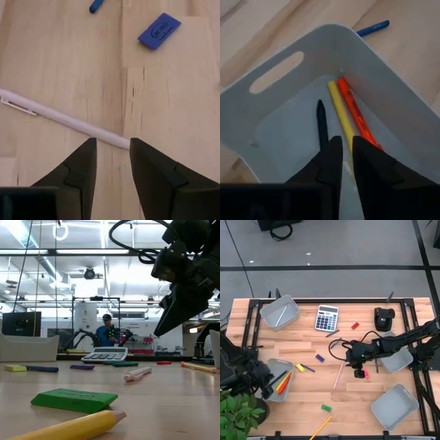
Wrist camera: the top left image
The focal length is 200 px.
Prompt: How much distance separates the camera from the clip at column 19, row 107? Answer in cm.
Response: The camera is 18.3 cm from the clip at column 19, row 107.

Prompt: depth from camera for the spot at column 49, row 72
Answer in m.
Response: Roughly 0.196 m from the viewpoint.

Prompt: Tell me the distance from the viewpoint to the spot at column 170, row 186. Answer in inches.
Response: It's 2.5 in away.

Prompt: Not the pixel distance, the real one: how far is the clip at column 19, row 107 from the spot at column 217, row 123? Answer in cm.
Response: Somewhere around 18.2 cm.

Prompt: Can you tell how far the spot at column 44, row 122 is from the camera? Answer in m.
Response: It's 0.179 m away.

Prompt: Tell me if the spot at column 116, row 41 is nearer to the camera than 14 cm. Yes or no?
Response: No

